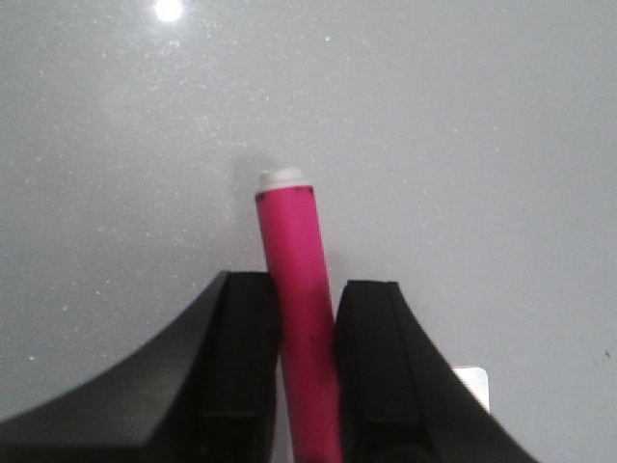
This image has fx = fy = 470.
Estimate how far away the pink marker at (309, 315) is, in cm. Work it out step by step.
Actual size: about 1.2 cm
Opposite edges: (281, 320), (332, 312)
Size in pixels = sqrt((332 - 281)^2 + (320 - 312)^2) = 52 px
Distance from the camera = focal length * actual size / size in pixels = 470 * 1.2 / 52 = 10.8 cm
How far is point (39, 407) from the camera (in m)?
0.066
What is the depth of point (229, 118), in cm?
12.8
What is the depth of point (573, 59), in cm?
14.4
